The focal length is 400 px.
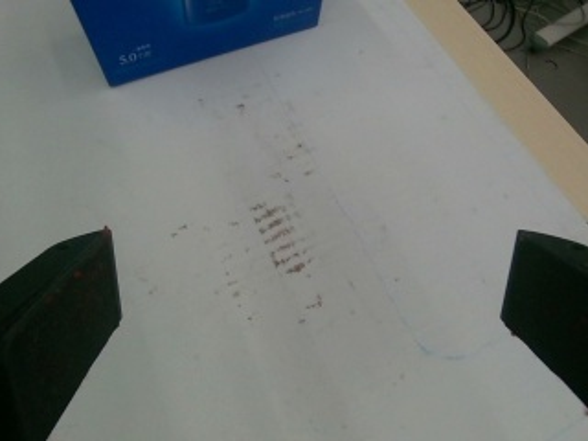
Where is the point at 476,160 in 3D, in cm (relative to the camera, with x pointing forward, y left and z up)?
(40.2, -17.9, 5.9)

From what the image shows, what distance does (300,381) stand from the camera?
0.302 m

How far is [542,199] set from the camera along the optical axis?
0.389 metres

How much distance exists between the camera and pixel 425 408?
0.301 meters

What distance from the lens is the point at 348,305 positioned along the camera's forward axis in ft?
1.081

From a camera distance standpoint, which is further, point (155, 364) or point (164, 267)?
point (164, 267)

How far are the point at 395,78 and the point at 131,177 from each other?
29.7 cm

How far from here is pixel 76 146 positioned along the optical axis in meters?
0.372

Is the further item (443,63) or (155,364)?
(443,63)

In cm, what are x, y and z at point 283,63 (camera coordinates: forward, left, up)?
(43.9, 1.2, 17.3)

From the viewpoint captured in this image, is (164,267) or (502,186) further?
(502,186)

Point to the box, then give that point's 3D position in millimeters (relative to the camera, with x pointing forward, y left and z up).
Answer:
[195, 32], at (396, 99, 190)

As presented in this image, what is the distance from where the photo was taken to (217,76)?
1.389 feet

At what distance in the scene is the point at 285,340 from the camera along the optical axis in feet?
1.027

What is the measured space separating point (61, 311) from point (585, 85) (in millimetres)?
1737

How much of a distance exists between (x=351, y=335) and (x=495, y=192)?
0.652ft

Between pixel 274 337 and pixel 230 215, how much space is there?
0.112m

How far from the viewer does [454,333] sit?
0.328 m
